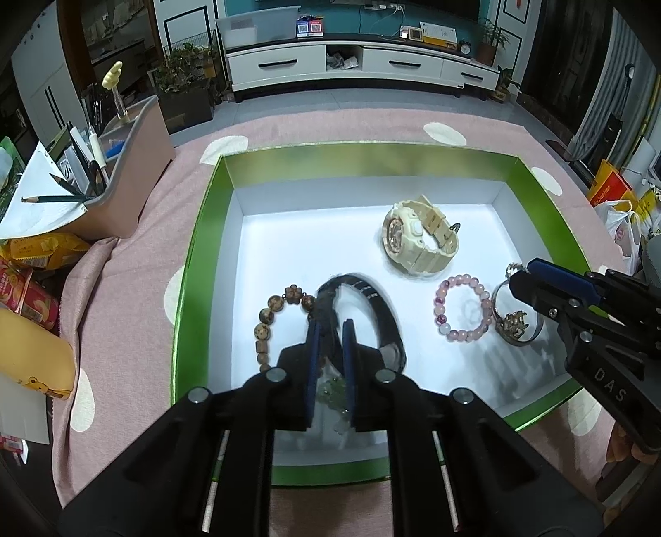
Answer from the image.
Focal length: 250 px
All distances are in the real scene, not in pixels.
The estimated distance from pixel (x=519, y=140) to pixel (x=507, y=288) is 376mm.
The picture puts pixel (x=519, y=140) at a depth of 353mm.
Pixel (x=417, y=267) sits 185mm from the camera.
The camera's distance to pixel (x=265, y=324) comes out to 171mm.
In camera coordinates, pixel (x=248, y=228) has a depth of 221mm.
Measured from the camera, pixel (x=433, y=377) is 154mm away.
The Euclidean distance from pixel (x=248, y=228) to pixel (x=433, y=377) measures 195mm.
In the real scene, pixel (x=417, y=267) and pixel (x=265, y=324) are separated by 119mm, point to point.
